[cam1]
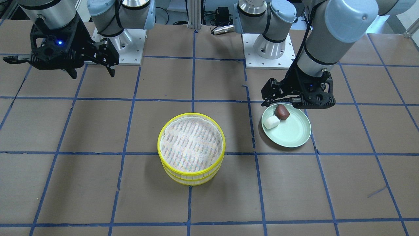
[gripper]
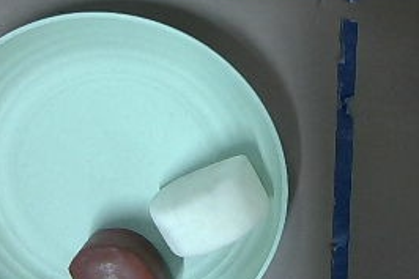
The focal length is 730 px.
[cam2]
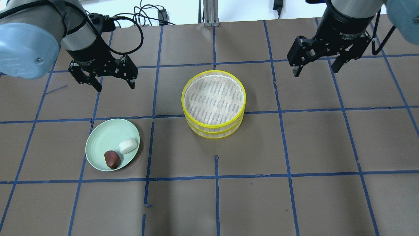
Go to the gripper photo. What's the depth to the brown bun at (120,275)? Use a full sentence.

The distance between the lens and the brown bun at (120,275) is 396 millimeters.

